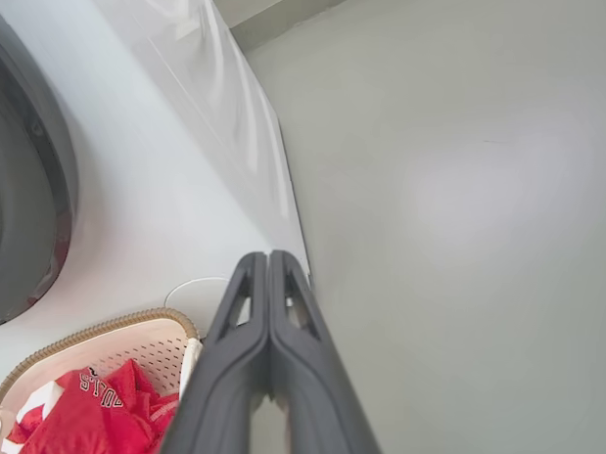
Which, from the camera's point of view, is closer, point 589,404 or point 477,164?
point 589,404

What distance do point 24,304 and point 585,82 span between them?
78.2 cm

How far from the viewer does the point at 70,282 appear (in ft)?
1.72

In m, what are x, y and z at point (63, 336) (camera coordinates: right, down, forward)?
(-0.311, 0.142, 0.591)

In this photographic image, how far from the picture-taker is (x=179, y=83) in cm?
44.2

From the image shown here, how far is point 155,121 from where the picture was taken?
40.3cm

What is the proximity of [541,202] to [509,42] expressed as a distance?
0.36 m

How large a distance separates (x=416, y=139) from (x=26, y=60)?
22.79 inches

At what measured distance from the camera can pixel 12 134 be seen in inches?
14.20

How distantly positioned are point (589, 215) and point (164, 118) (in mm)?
480

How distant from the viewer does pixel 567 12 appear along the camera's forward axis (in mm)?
817

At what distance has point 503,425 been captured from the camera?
1.524ft

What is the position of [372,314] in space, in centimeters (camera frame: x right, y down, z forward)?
(8.5, 10.8, 60.0)

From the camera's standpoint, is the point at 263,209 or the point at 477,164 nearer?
the point at 263,209

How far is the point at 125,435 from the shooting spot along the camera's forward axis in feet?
1.57

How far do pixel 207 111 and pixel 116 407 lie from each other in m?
0.33

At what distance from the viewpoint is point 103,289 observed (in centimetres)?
53.9

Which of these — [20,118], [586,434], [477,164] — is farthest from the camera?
[477,164]

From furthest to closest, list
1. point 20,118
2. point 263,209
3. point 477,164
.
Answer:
point 477,164 → point 263,209 → point 20,118

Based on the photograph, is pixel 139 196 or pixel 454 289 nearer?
pixel 139 196

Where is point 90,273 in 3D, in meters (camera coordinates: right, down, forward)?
(-0.239, 0.053, 0.518)

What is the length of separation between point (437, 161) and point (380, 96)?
22.4cm

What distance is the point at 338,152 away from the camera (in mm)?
831
